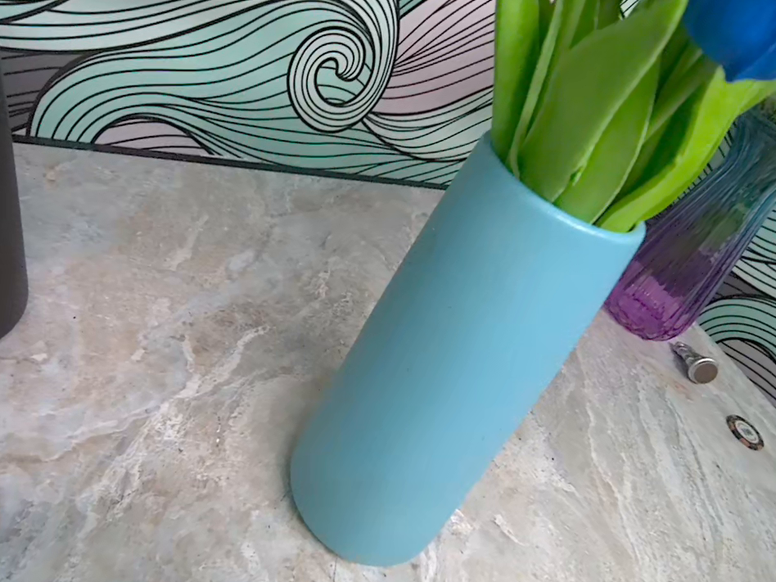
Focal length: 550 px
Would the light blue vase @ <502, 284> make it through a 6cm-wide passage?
No.

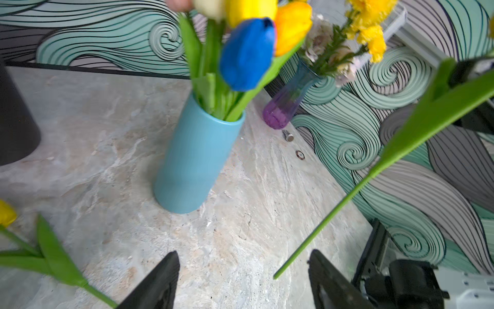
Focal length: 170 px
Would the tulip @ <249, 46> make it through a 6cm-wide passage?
Yes.

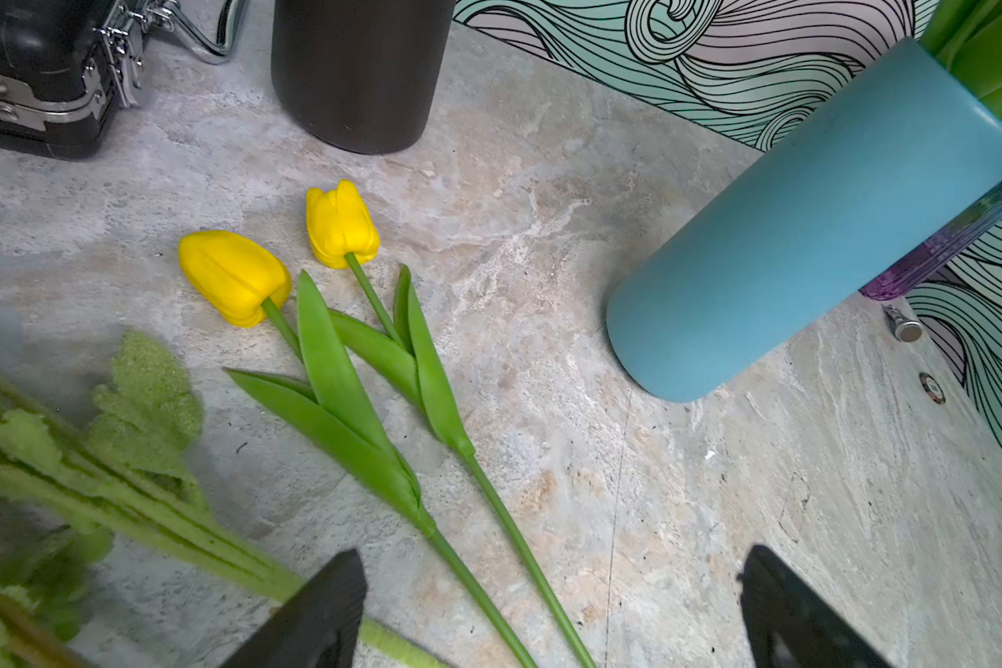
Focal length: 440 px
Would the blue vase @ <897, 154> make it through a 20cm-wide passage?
Yes.

